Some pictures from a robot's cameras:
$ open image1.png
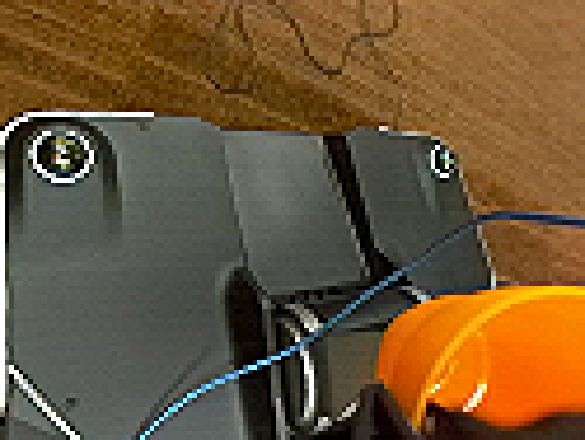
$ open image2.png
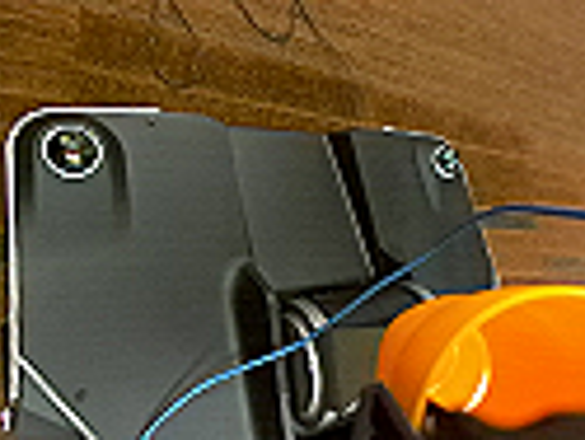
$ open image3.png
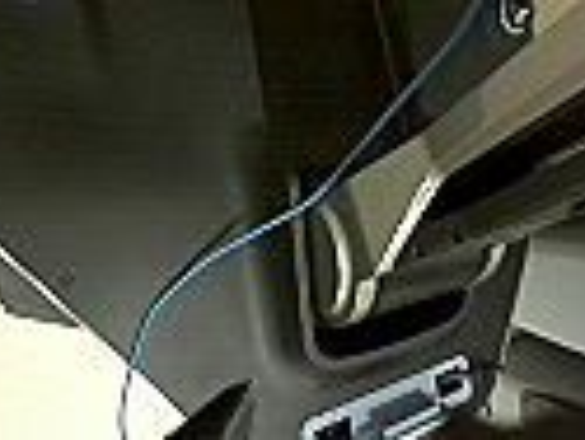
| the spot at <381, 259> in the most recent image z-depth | 12.1 in |
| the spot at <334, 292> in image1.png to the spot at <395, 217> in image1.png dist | 5.9 in |
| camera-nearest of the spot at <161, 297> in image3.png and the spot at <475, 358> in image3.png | The spot at <161, 297> in image3.png |
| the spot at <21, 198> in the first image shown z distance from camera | 16.0 in |
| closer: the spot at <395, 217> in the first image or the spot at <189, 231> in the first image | The spot at <189, 231> in the first image |
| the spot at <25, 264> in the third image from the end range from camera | 15.6 in |
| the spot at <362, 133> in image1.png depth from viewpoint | 25.2 in |
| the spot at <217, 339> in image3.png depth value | 14.1 in |
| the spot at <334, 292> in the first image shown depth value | 21.8 in |
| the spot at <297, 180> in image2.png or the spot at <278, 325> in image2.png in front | The spot at <278, 325> in image2.png |
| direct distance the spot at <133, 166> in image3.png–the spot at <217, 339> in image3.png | 6.1 in |
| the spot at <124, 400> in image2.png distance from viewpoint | 15.5 in |
